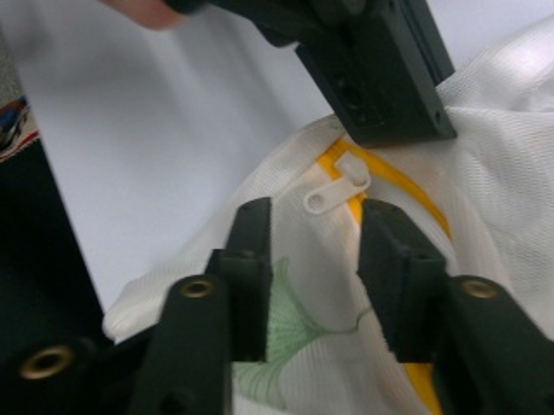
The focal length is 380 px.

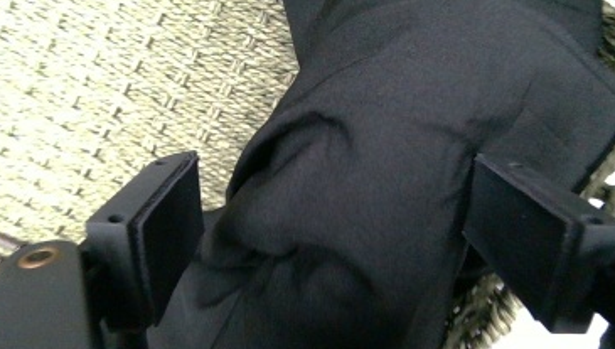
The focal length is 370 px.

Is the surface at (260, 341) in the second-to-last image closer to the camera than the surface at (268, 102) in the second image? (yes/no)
Yes
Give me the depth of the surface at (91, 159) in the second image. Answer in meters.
0.194 metres
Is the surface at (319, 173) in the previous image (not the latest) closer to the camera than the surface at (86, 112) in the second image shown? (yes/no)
Yes
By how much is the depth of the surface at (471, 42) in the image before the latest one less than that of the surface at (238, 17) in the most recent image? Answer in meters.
0.040 metres
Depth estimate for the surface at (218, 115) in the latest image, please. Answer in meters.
0.186 metres
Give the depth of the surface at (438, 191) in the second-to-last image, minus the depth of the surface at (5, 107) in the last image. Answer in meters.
-0.101 metres
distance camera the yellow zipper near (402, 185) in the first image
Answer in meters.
0.096 metres
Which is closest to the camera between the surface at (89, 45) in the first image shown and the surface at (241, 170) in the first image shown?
The surface at (241, 170) in the first image shown
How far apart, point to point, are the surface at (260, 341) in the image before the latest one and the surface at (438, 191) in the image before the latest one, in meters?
0.058 metres
